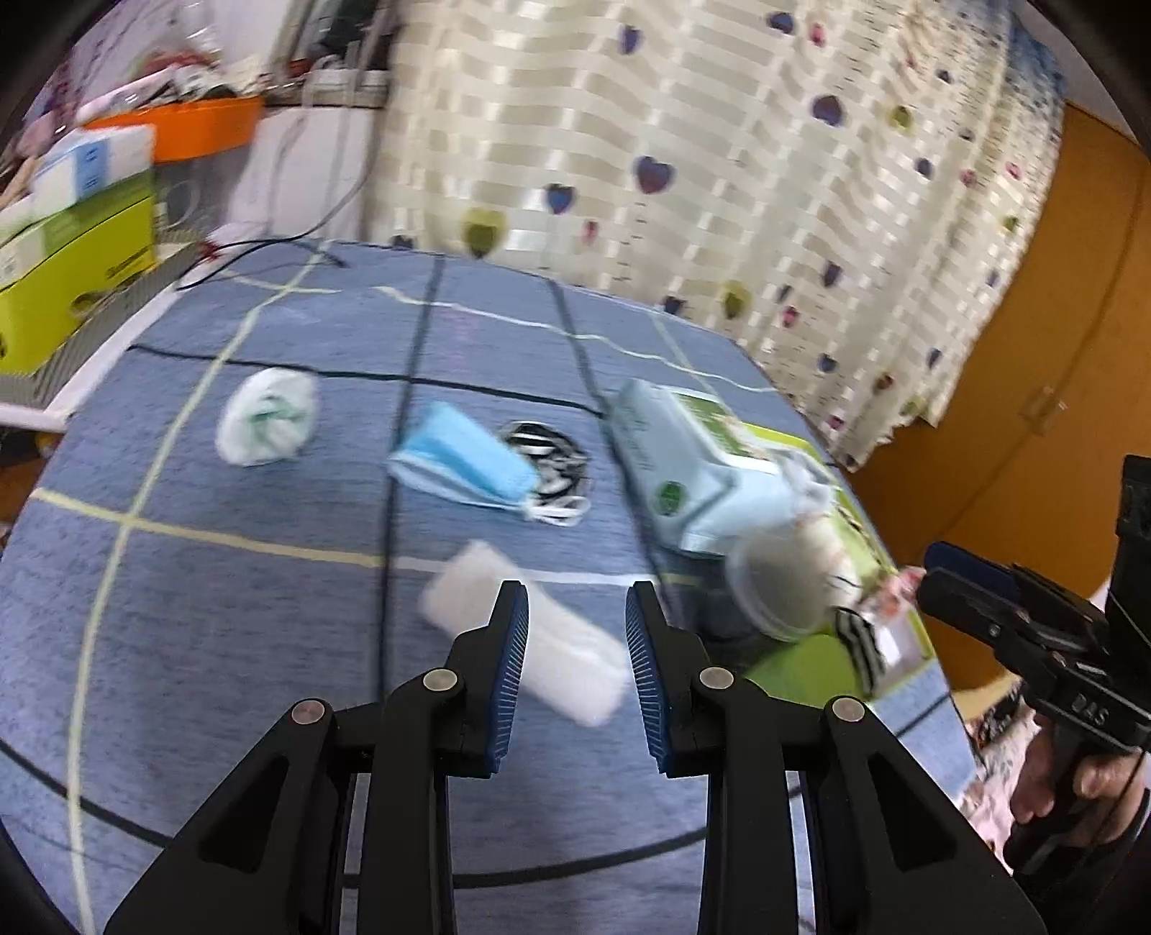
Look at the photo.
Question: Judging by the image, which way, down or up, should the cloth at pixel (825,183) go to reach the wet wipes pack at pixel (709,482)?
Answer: Down

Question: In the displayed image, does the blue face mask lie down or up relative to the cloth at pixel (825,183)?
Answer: Down

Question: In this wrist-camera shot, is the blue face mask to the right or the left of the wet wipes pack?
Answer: Left

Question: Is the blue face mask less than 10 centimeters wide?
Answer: Yes

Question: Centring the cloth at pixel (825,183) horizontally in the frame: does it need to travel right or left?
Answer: Left

